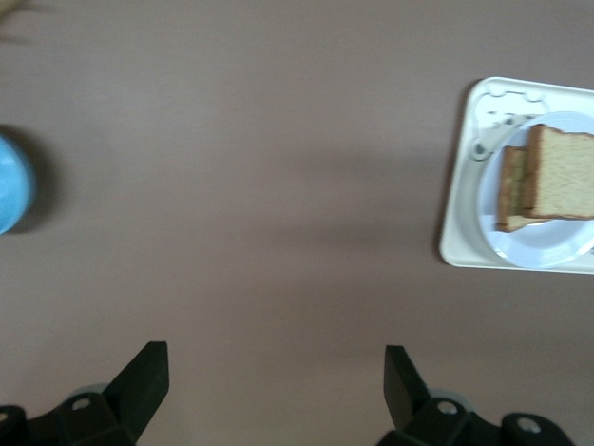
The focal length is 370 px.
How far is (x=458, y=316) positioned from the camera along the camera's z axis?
57.2cm

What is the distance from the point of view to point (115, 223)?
484 mm

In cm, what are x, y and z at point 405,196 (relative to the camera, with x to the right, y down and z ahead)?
(15.3, -3.8, 52.1)

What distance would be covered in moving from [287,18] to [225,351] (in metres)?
0.459

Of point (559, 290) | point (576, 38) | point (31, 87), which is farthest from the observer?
point (559, 290)

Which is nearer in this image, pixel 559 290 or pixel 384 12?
pixel 384 12

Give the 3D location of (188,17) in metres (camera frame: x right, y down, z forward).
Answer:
(-0.130, -0.245, 0.440)

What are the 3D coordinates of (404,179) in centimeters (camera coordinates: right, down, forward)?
(15.0, -6.1, 51.5)

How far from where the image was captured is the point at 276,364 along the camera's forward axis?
0.556 meters

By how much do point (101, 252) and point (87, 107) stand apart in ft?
0.605

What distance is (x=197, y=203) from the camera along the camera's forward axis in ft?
1.608

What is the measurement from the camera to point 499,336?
587 millimetres

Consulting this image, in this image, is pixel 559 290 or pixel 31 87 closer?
pixel 31 87

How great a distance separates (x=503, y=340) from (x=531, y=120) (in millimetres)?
346

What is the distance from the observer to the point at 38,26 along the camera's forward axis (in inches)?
16.76

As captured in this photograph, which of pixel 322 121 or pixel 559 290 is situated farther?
pixel 559 290

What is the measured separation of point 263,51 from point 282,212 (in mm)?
205

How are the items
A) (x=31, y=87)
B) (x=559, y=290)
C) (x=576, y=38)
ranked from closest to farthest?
(x=31, y=87) < (x=576, y=38) < (x=559, y=290)

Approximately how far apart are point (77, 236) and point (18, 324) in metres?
0.152

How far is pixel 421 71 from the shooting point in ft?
1.588

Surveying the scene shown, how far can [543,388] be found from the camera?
2.027 feet

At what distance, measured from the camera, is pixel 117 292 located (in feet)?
1.655

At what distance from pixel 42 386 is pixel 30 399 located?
0.088 ft
